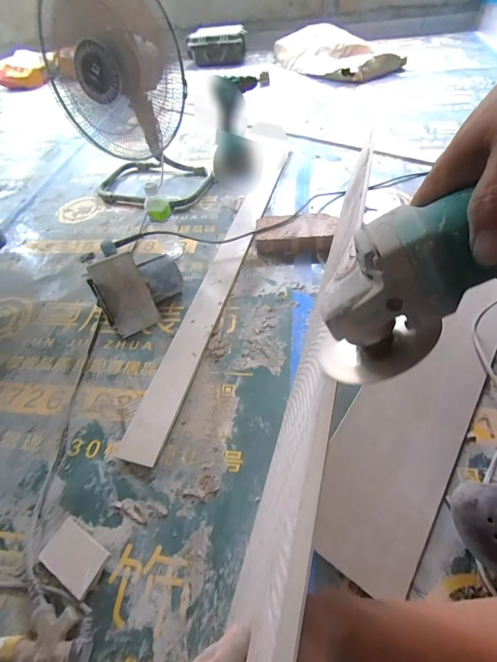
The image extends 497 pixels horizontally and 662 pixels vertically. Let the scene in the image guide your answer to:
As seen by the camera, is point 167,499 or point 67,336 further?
point 67,336

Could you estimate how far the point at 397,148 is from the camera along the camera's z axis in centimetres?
118.2

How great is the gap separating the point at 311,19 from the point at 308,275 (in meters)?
2.276

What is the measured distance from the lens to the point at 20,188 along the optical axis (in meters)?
1.219

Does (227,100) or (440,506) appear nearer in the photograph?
(440,506)

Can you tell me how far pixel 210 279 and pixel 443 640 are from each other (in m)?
0.710

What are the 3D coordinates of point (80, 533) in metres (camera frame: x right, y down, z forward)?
(-0.260, 0.313, 0.510)

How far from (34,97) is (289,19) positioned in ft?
5.355

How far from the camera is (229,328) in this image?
0.737 m

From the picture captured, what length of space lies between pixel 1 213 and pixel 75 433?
0.955 m

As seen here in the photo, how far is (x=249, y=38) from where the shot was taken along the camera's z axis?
2.197 m

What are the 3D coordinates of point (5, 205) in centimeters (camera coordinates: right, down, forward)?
(-84.5, -43.6, 115.0)

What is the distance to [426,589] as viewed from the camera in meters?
0.441

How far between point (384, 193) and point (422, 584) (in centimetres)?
98.9

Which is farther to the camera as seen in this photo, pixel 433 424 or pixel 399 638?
pixel 433 424

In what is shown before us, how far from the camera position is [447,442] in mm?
549

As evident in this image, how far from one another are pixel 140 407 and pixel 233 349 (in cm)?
21.8

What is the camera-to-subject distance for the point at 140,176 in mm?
1219

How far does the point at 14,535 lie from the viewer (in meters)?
0.524

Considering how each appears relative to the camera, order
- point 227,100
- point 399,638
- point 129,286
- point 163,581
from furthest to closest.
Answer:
point 227,100 > point 129,286 > point 163,581 > point 399,638

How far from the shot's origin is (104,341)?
0.747 meters

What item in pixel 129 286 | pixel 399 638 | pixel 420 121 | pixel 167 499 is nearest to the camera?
pixel 399 638

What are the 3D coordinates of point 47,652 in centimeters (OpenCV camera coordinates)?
(-24.9, 39.8, 40.9)
